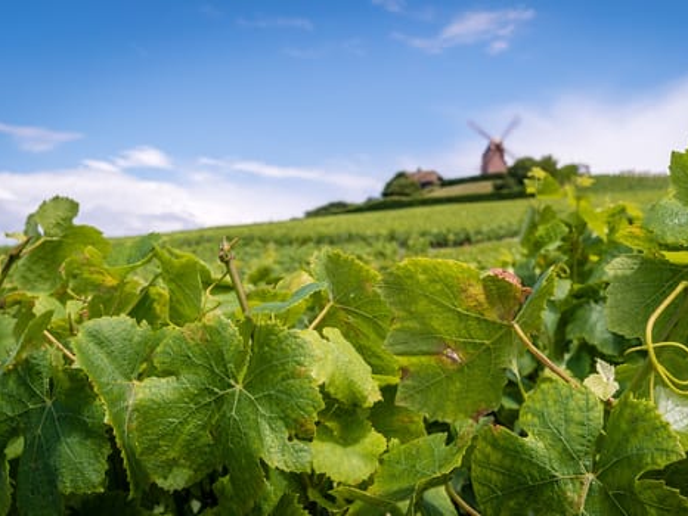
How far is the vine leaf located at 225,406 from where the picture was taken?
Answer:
The camera is 23.6 inches from the vine leaf located at 225,406.
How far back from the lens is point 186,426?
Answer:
Looks like 23.5 inches.
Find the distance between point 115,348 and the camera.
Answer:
Maybe 25.9 inches.
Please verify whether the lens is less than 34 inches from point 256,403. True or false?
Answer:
True
